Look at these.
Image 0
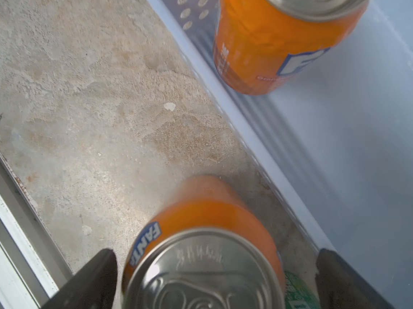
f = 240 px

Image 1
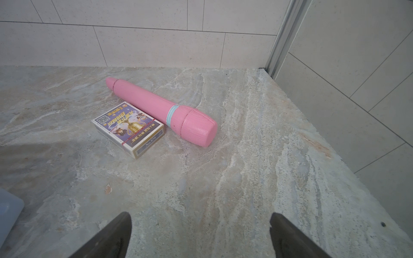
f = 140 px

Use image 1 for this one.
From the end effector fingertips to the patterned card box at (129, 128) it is 165 millimeters.
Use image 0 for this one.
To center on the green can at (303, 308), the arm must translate right.
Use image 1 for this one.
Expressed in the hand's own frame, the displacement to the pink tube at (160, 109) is 62 millimeters left, 24 millimeters up and 151 millimeters forward.
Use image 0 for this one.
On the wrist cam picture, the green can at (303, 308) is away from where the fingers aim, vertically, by 69 millimeters down.
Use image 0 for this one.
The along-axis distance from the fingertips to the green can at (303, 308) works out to 21 millimeters.
